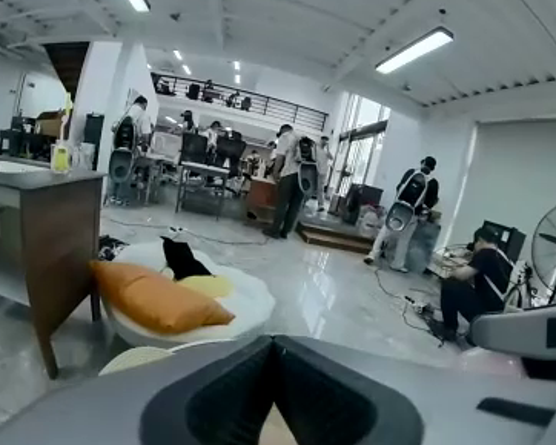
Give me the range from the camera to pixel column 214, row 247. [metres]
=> roughly 2.370 m
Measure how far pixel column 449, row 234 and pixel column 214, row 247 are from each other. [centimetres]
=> roughly 349.2 cm
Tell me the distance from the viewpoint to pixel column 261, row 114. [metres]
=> roughly 5.261 m
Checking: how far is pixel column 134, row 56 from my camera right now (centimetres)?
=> roughly 298.1 cm
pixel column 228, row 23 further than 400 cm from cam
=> no
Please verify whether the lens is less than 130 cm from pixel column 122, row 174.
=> no
